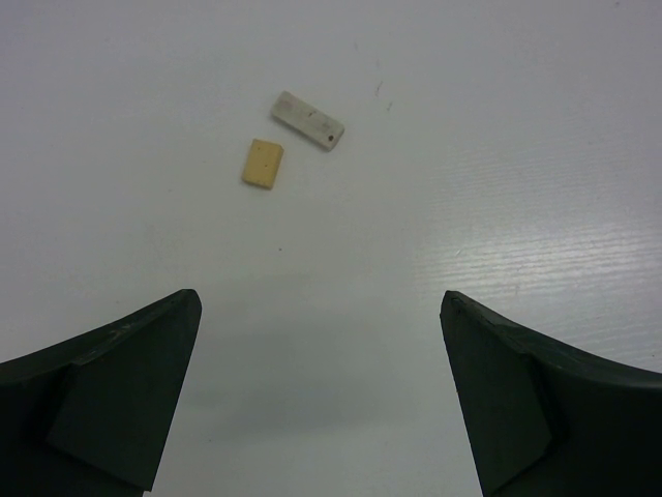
Say whether the arm needs to shift left or right to align with the small beige rectangular block seen at (265, 154).
For the small beige rectangular block seen at (265, 154), it's left.
How far to go forward till I'm level with the small beige rectangular block seen at (265, 154)?
About 16.1 centimeters.
